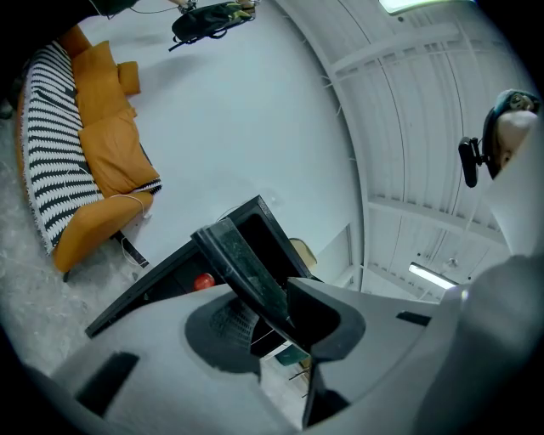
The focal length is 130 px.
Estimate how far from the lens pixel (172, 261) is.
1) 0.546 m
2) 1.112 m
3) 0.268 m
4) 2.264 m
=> 3)
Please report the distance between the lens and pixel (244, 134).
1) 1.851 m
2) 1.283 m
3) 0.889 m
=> 3)
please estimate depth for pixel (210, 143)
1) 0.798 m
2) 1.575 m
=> 1)
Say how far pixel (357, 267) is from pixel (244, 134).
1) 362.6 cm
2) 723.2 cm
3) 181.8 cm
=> 1)
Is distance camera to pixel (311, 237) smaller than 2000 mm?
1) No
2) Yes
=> 2)
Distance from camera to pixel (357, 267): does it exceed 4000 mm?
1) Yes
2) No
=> 2)
